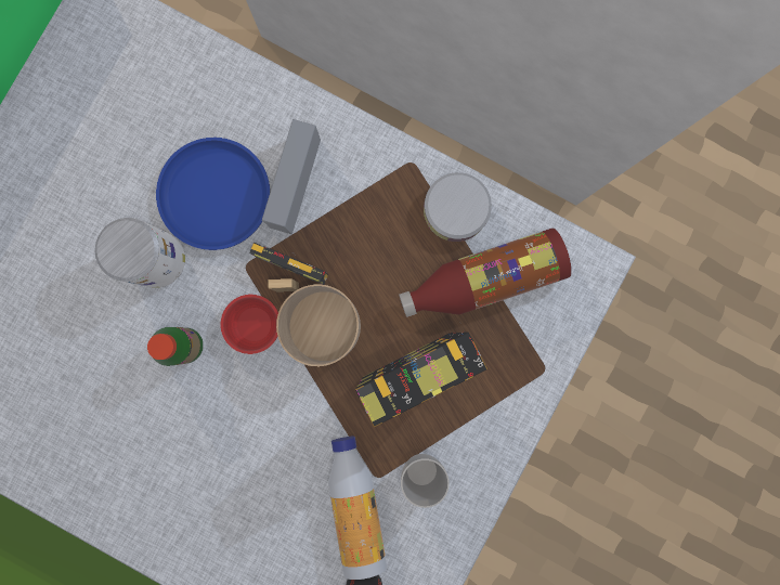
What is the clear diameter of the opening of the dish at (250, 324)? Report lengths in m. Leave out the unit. 0.07
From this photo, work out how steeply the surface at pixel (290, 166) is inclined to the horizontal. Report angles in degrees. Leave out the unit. 0
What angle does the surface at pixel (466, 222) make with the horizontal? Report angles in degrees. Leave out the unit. 0
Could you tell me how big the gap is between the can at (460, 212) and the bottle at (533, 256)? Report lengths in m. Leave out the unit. 0.02
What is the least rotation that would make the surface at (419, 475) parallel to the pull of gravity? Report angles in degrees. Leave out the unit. 90
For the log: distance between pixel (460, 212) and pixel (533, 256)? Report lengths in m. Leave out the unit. 0.11
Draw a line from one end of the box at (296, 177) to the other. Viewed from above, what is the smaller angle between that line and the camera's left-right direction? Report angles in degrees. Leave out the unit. 74
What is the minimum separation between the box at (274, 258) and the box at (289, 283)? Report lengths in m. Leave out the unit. 0.01
